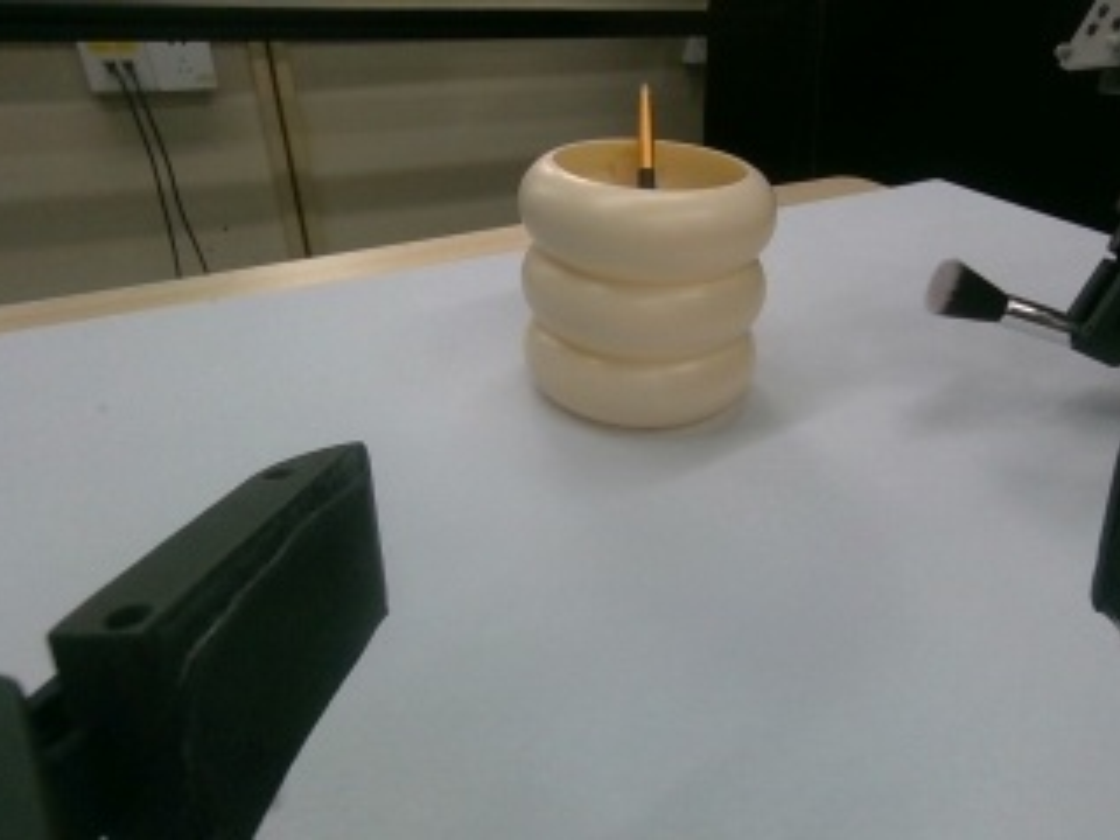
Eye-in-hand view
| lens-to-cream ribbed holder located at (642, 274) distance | 0.275 m |
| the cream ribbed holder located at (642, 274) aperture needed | 0.096 m |
